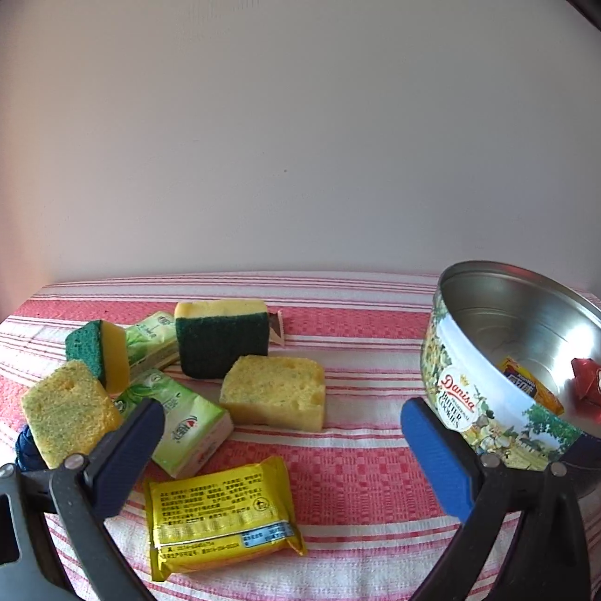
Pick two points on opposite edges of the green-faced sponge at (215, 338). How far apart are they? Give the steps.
Physical size ~ 6.8 cm
Edge pixels: (177, 341), (269, 336)
Size in the image = sqrt((269 - 177)**2 + (341 - 336)**2) = 92 px
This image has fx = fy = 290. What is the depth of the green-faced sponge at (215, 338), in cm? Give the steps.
Distance = focal length * physical size / size in the image = 290 * 6.8 / 92 = 21.4 cm
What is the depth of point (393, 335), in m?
0.266
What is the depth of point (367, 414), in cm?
18.9
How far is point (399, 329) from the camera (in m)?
0.273
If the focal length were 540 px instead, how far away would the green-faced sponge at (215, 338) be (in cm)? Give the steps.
Distance = focal length * physical size / size in the image = 540 * 6.8 / 92 = 39.9 cm
